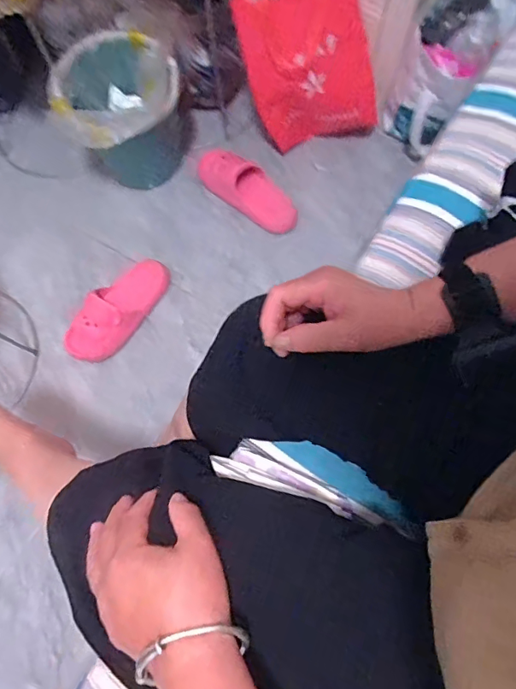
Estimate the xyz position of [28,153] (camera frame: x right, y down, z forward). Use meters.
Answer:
(-0.619, -0.515, 1.311)

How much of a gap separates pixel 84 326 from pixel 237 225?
416mm

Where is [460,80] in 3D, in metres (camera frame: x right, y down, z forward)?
(0.417, -0.544, 0.999)

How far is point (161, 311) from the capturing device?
1069mm

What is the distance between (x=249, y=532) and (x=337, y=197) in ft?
3.080

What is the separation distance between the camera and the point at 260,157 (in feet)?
3.847

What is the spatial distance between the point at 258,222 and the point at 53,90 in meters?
0.507

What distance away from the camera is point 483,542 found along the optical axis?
0.906 feet

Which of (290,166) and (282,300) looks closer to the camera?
(282,300)

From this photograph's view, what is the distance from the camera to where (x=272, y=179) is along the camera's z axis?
1130 mm

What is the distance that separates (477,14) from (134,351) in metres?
1.012

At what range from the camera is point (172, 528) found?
13.38 inches

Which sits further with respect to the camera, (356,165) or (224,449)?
(356,165)

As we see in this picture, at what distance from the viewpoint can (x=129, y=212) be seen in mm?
1155

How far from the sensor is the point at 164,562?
0.311m

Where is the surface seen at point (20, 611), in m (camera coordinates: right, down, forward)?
(-0.448, 0.505, 0.917)

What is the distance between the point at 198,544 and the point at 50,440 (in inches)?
15.94

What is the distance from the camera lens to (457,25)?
39.42 inches

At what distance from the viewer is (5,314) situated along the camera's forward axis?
3.647 ft

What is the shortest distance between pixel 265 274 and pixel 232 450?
25.54 inches

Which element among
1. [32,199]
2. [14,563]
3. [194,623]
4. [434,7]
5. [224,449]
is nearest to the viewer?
[194,623]

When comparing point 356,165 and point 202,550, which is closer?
point 202,550

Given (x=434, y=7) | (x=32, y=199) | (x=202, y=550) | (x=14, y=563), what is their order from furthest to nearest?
(x=32, y=199), (x=434, y=7), (x=14, y=563), (x=202, y=550)
